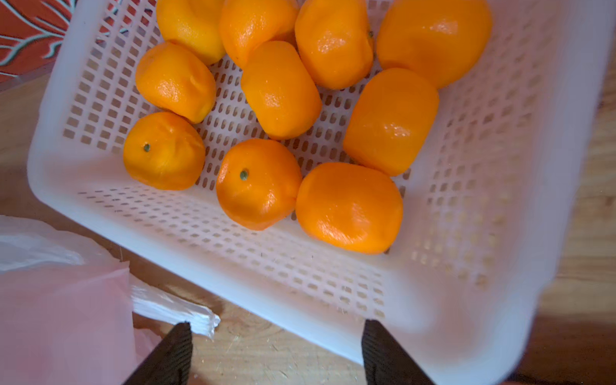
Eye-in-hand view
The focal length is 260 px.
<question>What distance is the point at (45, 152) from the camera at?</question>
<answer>187 mm</answer>
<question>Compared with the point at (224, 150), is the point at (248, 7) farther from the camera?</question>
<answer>no</answer>
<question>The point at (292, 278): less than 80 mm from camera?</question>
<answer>no</answer>
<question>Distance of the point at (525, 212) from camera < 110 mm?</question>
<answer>no</answer>
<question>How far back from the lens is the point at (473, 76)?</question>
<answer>204 mm</answer>
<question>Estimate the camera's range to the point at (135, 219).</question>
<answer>182 mm</answer>
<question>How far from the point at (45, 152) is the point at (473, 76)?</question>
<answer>340 mm</answer>
